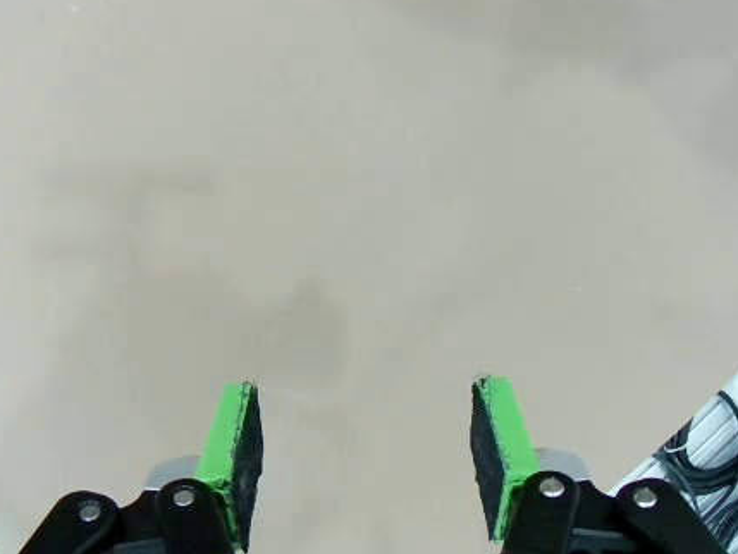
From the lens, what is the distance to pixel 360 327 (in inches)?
13.08

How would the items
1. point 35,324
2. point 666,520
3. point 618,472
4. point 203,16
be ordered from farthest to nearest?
point 618,472 → point 35,324 → point 203,16 → point 666,520

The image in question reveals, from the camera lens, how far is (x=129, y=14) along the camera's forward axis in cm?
27.6

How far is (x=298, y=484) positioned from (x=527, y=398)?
14.3 centimetres

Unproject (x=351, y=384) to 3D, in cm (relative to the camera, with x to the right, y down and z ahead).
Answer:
(-0.9, 5.9, 33.9)

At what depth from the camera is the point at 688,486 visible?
0.564 metres

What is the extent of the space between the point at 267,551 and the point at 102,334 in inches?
6.57

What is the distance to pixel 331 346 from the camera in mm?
332

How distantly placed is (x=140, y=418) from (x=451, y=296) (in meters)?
0.185

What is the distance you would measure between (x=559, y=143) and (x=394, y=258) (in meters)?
0.111

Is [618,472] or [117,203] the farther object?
[618,472]

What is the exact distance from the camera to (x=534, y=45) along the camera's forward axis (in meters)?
0.311

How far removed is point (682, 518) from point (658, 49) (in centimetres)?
30.7

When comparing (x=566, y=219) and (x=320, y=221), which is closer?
(x=320, y=221)

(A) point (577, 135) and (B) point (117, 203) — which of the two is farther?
(A) point (577, 135)

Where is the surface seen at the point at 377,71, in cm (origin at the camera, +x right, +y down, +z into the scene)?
(0.5, -10.3, 30.2)

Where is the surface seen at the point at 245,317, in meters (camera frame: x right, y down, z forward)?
(-0.065, 0.021, 0.322)

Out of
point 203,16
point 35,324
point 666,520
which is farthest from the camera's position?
point 35,324

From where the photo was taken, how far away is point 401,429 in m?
0.350

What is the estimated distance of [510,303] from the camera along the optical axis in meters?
0.343

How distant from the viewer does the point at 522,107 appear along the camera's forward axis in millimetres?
318

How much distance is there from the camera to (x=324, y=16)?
0.292 metres

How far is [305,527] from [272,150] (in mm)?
222
